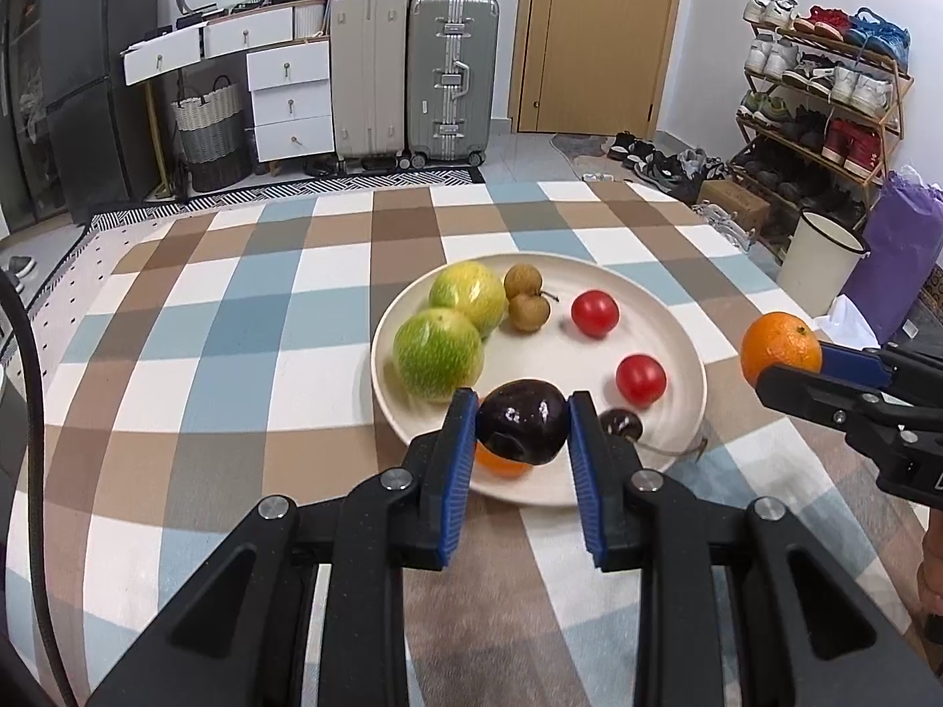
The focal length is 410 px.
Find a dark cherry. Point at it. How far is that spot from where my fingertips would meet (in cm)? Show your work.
Where the fingertips would meet: pixel (521, 402), depth ≈ 13.1 cm
Dark cherry: pixel (524, 419), depth ≈ 11.0 cm
Ahead = object depth - fingertip depth = 11.0 - 13.1 = -2.1 cm
Right of the fingertips ≈ 0.1 cm
Down from the fingertips ≈ 0.0 cm
Straight-line distance = √(ahead² + right² + down²) = √((-2.1)² + 0.1² + 0.0²) = 2.1 cm
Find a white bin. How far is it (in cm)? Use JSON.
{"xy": [824, 254], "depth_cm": 92.4}
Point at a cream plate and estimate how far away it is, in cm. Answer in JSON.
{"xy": [575, 362], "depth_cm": 25.9}
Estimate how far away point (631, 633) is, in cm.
13.0
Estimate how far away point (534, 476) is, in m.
0.191
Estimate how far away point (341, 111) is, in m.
1.370
